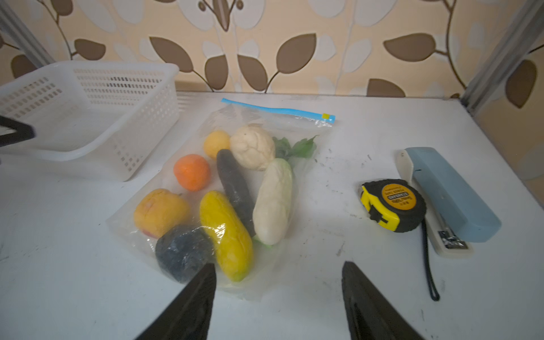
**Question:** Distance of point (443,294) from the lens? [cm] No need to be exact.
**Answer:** 21 cm.

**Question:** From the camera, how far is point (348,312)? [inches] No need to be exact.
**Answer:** 3 in.

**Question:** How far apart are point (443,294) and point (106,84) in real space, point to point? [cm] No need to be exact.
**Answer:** 72 cm.

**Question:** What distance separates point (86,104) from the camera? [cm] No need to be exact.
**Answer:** 49 cm.

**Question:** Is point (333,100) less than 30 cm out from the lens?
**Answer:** No.

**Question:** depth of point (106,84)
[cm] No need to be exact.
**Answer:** 45 cm.

